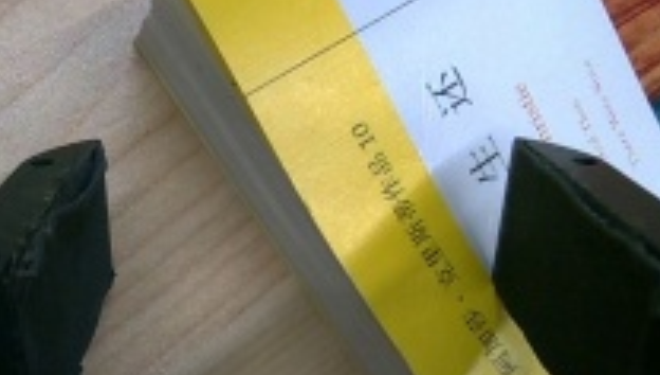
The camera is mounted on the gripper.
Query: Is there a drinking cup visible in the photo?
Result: No, there is not.
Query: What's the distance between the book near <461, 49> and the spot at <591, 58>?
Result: Approx. 0.027 m
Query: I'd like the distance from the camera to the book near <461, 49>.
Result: Approx. 0.114 m
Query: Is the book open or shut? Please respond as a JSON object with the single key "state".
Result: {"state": "shut"}
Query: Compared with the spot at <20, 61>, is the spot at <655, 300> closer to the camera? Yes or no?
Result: Yes
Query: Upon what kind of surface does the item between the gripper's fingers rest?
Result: On a wood-grained surface.
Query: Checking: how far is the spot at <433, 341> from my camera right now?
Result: Approx. 0.103 m
